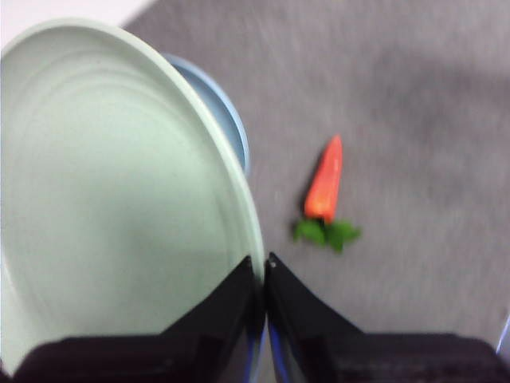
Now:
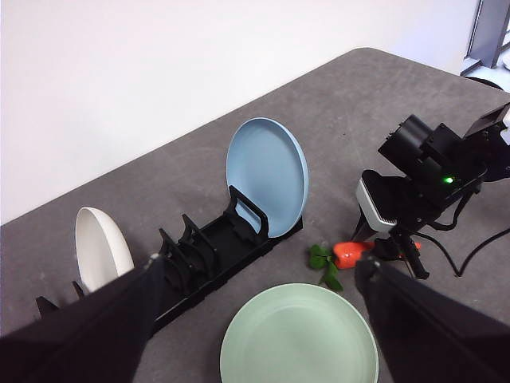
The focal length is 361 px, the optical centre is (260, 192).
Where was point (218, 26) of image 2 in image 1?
out of view
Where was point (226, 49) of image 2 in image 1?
out of view
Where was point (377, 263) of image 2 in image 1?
on the gripper
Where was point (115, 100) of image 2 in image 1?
out of view
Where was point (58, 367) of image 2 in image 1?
on the gripper
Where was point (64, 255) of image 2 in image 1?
out of view
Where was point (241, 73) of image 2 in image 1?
out of view
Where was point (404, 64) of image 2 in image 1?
out of view
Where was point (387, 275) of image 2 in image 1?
on the gripper
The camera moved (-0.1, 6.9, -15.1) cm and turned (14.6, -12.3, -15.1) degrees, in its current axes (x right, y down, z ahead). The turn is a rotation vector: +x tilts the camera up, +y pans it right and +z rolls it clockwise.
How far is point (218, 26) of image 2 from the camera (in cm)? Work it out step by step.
Match in image 1: out of view, so can't triangulate
Depth ≈ 83.0 cm
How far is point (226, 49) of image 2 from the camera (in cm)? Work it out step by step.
Match in image 1: out of view, so can't triangulate
Depth ≈ 87.3 cm
